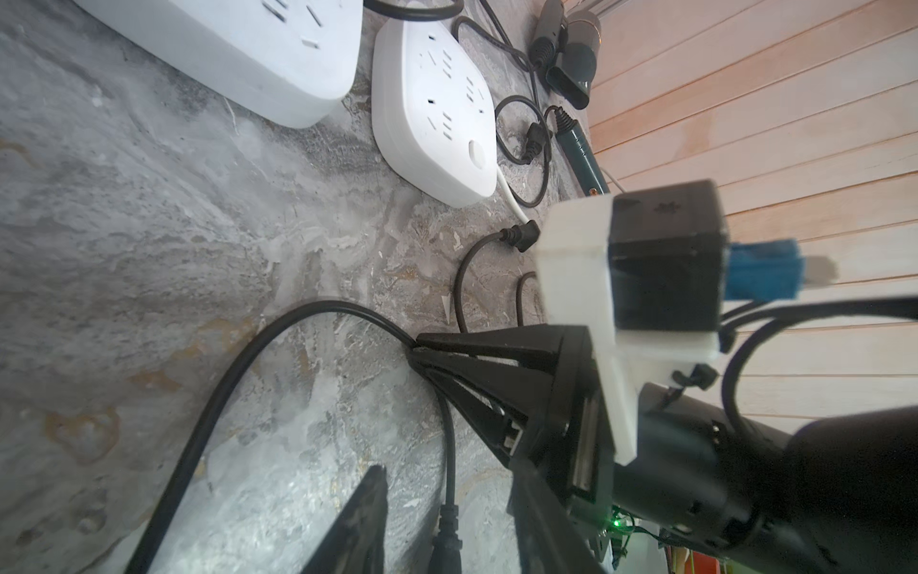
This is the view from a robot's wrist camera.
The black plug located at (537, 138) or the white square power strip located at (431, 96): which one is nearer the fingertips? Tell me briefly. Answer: The white square power strip is nearer.
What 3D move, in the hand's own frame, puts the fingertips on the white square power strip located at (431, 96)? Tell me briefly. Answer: It's 1.1 cm left, 9.9 cm up and 15.0 cm forward.
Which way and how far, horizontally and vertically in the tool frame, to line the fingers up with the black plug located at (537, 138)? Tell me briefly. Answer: Move 9.6 cm right and 7.1 cm up.
